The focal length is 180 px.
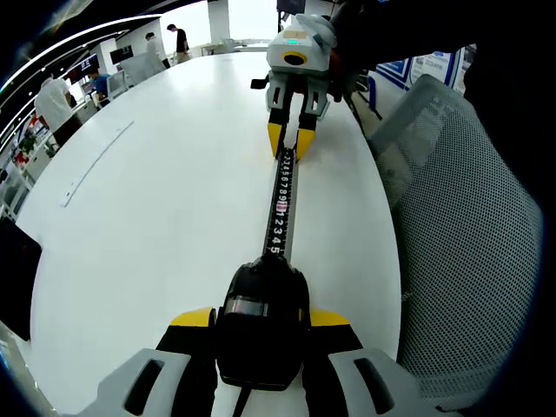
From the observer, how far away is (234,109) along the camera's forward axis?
1.148ft

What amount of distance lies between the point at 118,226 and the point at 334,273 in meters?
0.285

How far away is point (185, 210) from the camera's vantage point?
209 mm

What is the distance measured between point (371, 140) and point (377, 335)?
0.332 metres

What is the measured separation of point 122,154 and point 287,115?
0.360 m

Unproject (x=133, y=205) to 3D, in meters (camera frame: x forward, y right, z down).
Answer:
(0.218, -0.199, -0.021)

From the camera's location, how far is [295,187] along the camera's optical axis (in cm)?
22.3

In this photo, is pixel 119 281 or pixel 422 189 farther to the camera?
pixel 422 189

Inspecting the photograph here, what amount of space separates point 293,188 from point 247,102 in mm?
288

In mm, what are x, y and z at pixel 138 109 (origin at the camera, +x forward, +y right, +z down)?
(463, -483, -411)

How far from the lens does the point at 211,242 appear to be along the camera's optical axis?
186 millimetres

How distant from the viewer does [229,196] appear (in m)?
0.218

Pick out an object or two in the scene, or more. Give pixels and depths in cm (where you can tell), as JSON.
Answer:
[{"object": "grey mesh chair", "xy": [460, 244]}, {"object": "black case", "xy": [262, 330], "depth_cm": 7.0}]

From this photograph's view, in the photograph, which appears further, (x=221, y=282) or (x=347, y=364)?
(x=221, y=282)

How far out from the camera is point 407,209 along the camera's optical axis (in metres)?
0.214

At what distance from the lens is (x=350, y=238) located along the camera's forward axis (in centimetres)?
18.6

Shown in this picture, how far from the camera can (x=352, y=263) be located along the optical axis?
0.171 metres

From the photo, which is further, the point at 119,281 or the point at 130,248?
the point at 130,248
